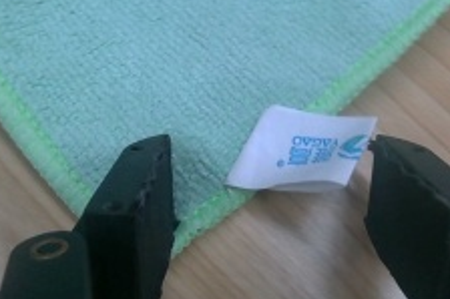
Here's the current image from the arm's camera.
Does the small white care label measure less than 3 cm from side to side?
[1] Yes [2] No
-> 1
